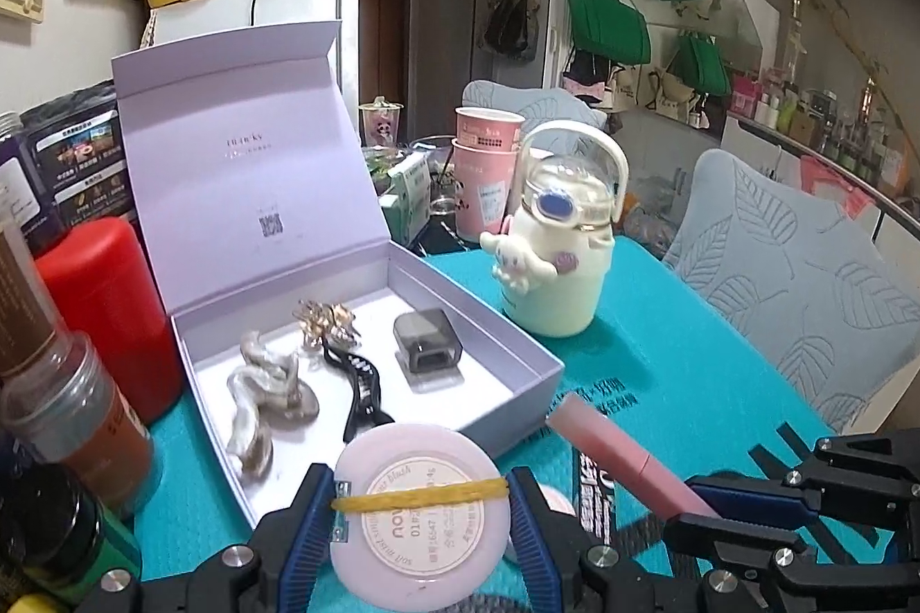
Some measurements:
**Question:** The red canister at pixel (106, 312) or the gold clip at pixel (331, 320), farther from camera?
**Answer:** The gold clip, it's more distant.

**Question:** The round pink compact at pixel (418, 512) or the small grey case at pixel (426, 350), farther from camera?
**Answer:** The small grey case, it's more distant.

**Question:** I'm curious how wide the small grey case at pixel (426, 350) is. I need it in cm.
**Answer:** Roughly 4.5 centimeters.

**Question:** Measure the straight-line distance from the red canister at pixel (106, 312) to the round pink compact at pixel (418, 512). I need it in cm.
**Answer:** Best guess: 25.5 centimeters.

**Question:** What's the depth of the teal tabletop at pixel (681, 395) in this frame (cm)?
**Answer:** It's roughly 33.4 centimeters from the lens.

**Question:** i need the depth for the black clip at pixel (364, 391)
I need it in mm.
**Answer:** The depth is 311 millimeters.

